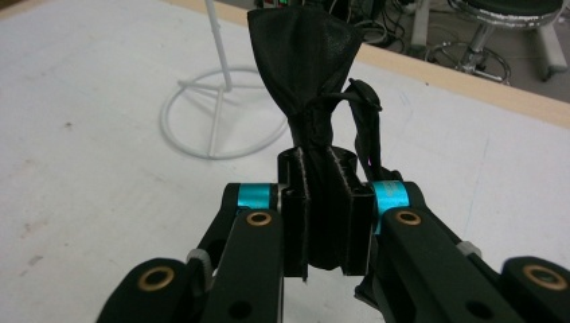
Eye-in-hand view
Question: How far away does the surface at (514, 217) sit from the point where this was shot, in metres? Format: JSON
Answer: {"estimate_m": 0.219}

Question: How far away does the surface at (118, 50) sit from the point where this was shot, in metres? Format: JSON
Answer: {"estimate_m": 0.383}

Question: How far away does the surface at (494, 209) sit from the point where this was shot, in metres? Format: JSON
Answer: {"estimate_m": 0.224}

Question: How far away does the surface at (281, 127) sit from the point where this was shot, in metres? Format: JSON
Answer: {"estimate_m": 0.282}

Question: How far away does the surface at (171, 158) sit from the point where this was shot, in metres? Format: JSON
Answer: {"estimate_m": 0.266}

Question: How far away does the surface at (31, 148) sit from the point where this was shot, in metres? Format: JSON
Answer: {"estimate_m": 0.281}

